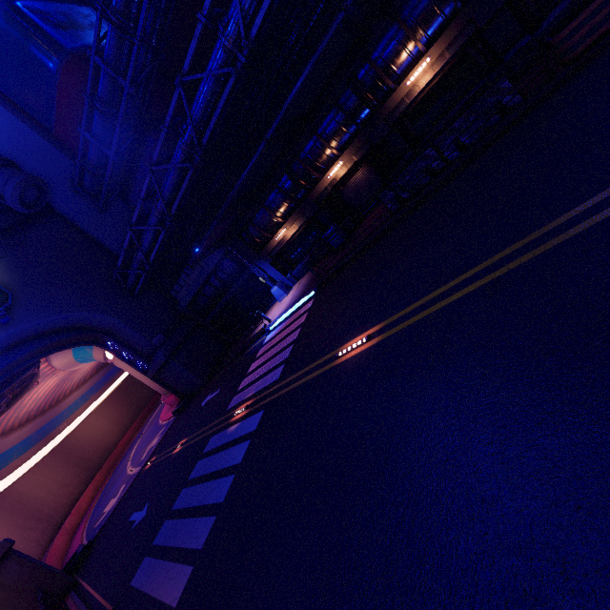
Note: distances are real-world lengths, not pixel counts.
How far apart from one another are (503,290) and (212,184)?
17077mm

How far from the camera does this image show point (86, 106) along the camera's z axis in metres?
19.2

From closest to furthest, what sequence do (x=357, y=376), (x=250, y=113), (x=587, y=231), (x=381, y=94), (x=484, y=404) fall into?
(x=484, y=404), (x=587, y=231), (x=357, y=376), (x=381, y=94), (x=250, y=113)

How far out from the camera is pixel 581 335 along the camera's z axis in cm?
356

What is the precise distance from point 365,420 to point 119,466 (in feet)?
142

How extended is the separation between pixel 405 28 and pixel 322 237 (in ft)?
32.4

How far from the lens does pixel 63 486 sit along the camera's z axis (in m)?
35.0

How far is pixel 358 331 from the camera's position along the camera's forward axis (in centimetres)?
841

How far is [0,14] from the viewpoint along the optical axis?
19.7 meters

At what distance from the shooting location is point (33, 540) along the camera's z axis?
81.9 feet

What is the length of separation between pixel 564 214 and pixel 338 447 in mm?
5610

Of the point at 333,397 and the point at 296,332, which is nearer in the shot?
the point at 333,397

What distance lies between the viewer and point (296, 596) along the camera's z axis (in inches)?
171

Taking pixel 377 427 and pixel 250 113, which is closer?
pixel 377 427

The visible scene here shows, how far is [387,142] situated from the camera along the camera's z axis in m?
14.3

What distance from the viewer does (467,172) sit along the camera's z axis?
9648 millimetres

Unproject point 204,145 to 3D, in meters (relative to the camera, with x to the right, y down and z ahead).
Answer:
(-4.96, -7.88, 15.05)

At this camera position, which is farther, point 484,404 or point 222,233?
point 222,233

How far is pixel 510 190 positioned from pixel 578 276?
147 inches

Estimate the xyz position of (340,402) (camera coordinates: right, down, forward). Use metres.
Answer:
(0.79, 2.17, 6.76)

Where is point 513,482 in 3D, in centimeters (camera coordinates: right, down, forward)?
(214, 183, 313)

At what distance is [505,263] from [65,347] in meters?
29.7

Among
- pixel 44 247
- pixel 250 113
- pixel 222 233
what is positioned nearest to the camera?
pixel 250 113
